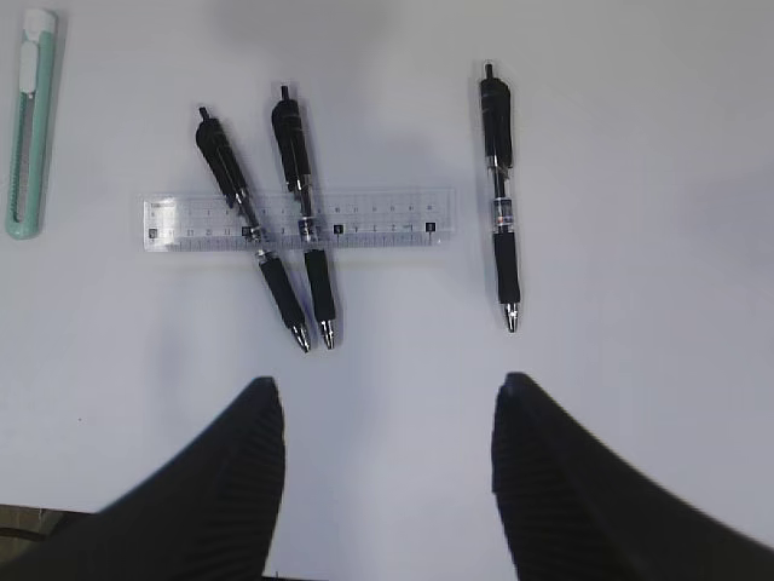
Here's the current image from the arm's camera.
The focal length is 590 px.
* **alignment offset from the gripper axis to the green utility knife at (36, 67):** Left by 187 millimetres / up by 37 millimetres
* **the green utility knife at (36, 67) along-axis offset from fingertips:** 253 millimetres
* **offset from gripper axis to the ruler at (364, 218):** Left by 7 millimetres / down by 36 millimetres
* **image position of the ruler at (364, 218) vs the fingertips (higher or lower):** Higher
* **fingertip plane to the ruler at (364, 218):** 206 millimetres
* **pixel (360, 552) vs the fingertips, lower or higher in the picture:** Lower
